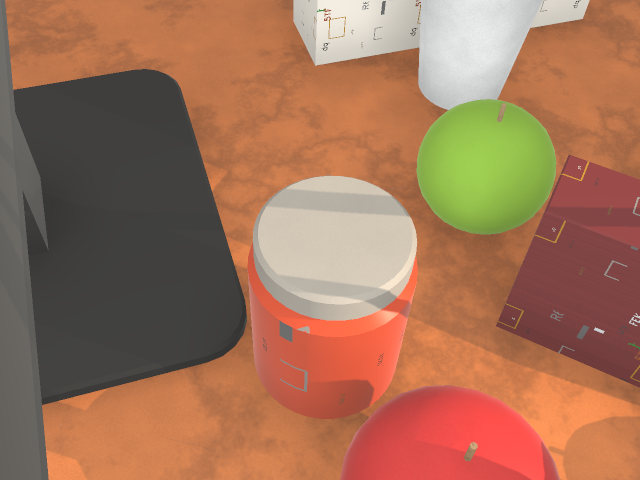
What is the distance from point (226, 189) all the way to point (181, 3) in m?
0.189

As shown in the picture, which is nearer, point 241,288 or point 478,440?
point 478,440

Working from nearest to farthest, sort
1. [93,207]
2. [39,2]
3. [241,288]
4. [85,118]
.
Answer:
[241,288], [93,207], [85,118], [39,2]

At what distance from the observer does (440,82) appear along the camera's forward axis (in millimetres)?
456

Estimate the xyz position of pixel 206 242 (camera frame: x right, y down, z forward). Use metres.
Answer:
(-0.060, 0.001, 0.384)

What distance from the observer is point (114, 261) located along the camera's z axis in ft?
1.229

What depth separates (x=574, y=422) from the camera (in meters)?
0.339

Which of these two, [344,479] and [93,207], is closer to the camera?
[344,479]

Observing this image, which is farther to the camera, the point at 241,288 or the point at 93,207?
the point at 93,207

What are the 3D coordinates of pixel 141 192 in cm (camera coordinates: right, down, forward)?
(-10.0, -2.6, 40.4)

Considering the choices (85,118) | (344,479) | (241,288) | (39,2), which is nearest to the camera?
(344,479)

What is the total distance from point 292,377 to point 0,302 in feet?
0.449

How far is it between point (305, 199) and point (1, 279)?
0.396 ft

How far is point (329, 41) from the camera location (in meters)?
0.481

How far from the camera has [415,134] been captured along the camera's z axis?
1.496ft

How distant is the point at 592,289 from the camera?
318 millimetres

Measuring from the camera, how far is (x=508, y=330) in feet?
1.203

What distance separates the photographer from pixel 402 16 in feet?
1.589

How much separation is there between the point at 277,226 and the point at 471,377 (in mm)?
136

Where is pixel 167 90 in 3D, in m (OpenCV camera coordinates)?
(-0.096, -0.094, 0.458)

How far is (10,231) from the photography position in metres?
0.236

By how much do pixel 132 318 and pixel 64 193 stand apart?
0.095m

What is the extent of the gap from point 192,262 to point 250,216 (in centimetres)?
5.0
